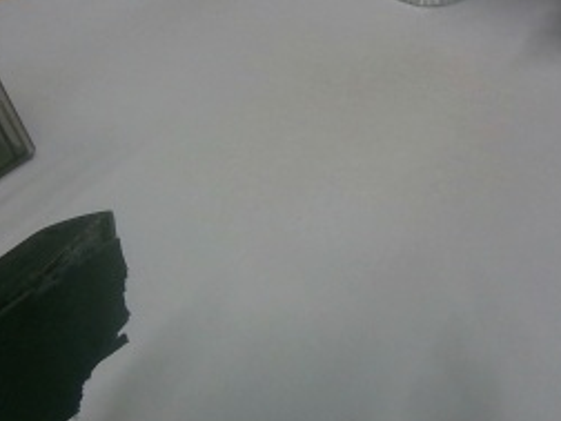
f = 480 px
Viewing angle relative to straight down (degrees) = 46
